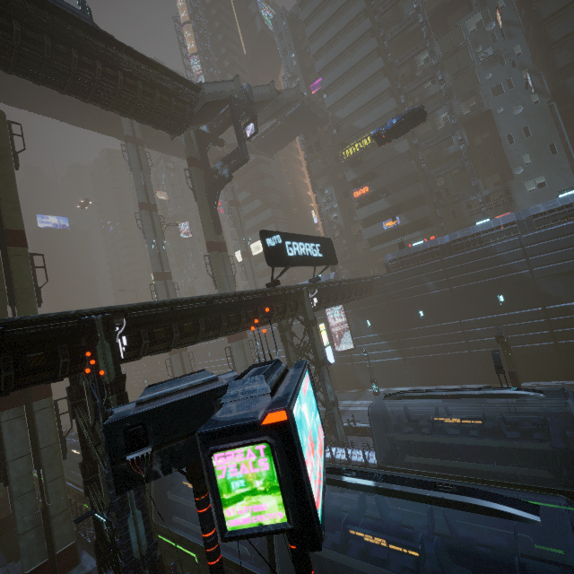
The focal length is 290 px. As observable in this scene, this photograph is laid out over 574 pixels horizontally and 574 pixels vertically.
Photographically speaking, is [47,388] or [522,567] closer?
[522,567]

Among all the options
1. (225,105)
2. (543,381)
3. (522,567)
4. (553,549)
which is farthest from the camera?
(225,105)

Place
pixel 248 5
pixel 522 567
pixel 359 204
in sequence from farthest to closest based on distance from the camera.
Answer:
1. pixel 248 5
2. pixel 359 204
3. pixel 522 567

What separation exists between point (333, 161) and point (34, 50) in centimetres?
3834

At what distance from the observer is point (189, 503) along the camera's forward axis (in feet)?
41.3

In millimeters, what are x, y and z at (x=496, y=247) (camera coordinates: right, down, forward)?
(17957, -3345, 24609)

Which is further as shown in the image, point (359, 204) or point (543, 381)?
point (359, 204)

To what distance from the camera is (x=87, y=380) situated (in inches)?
408

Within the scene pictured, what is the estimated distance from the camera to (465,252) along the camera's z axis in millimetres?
26078

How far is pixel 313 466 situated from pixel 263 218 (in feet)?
178

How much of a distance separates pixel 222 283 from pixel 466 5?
4605 centimetres

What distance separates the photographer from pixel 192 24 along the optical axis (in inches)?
2512

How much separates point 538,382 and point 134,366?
2882 inches

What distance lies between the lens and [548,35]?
31.8m

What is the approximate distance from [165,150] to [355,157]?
30466 millimetres

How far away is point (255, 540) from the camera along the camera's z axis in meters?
12.3

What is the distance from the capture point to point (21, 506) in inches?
574

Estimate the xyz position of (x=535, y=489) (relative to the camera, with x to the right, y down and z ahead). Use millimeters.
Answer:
(9038, 7344, 10422)

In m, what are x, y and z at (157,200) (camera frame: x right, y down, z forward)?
(-34.54, -23.07, 76.50)

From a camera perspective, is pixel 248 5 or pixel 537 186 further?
pixel 248 5

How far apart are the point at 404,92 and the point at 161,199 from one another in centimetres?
6200

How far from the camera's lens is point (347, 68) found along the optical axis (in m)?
41.2

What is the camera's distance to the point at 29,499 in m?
14.9
